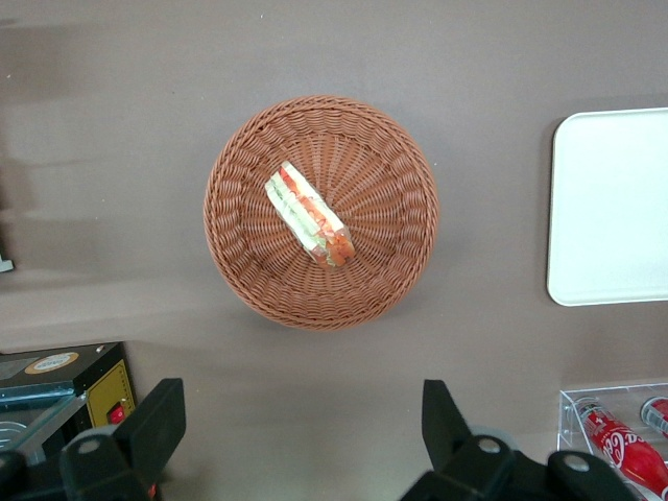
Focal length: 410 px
Q1. Work out how far the basket at (251,261) is from the camera's viewpoint. Give it in m. Round it. Digits only. Answer can't see it if you can't see it.
A1. 0.56

Q2. How far back from the lens is point (188,379)? Give it in m. Round it. Digits only.
A2. 0.61

Q3. What's the camera depth reading for point (422,197)? Give it in m. Round it. Digits only.
A3. 0.51

Q4. Determine whether the tray at (611,209) is located at a distance greater than 0.28m from the camera. Answer yes or no. Answer can't see it if you can't see it.
A4. Yes.

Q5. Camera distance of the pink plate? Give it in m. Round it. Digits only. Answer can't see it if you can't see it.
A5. can't see it

Q6. Distance of the sandwich from the lens? Give it in m. Round it. Digits only. Answer can't see it if you can't see it.
A6. 0.46

